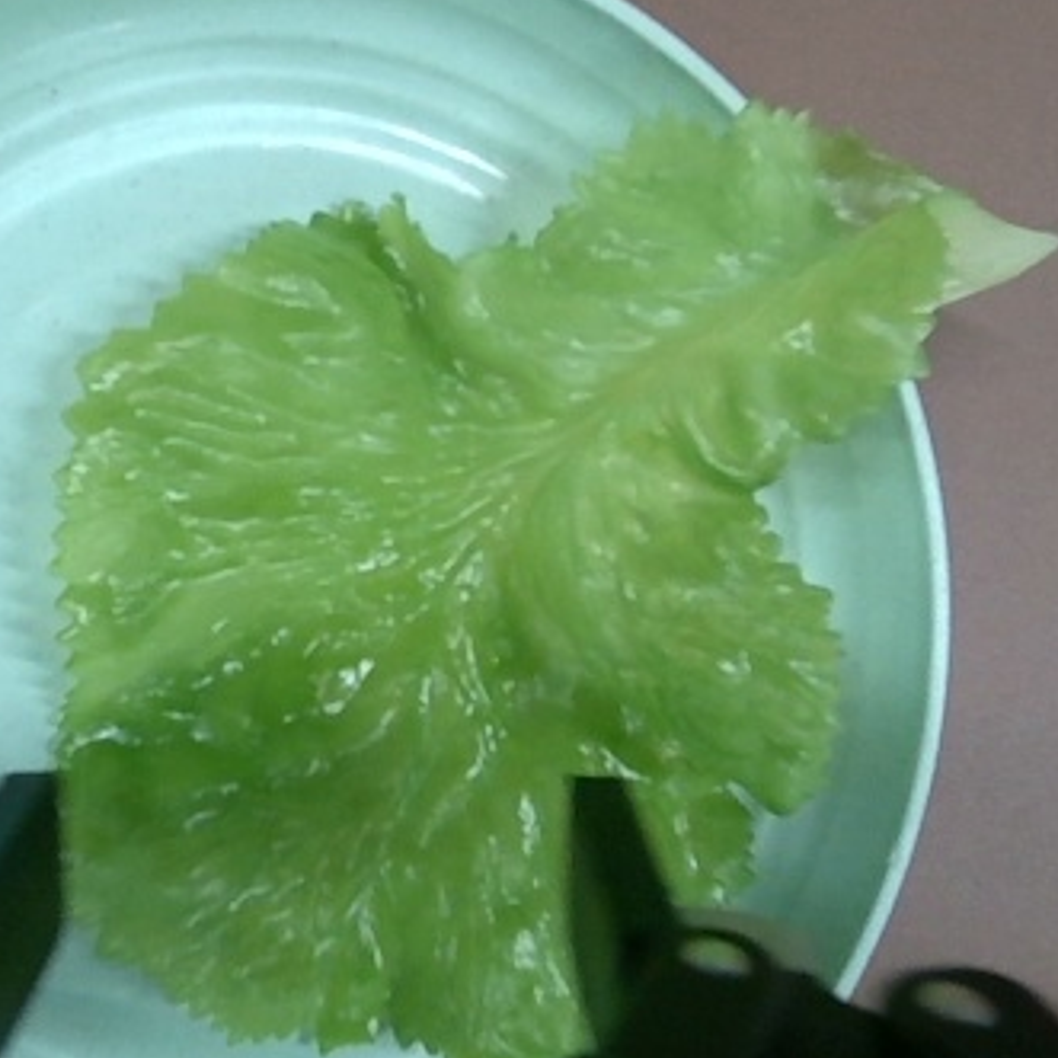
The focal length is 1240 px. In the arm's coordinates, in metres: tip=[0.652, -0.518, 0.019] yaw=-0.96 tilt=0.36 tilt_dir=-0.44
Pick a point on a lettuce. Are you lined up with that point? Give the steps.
Lettuce: pixel (461, 634)
Where the gripper would land: (301, 862)
Gap right in the image ≈ 0.024 m
Gap up in the image ≈ 0.029 m
Image right, in the arm's axes = (cos(yaw), sin(yaw)) = (cos(-0.96), sin(-0.96)) = (0.574, -0.819)
Image up, in the arm's axes = (-sin(yaw), cos(yaw)) = (0.819, 0.574)
Move = gap right × image right + gap up × image up = 0.024 × (0.574, -0.819) + 0.029 × (0.819, 0.574) = (0.038, -0.003) m
New position = tip + move = (0.652, -0.518) + (0.038, -0.003) = (0.690, -0.521) m
Length of the move = √(0.038² + (-0.003)²) = 0.038 m
Lined up (within 0.02 m)? 0.038 ≥ 0.02, so no
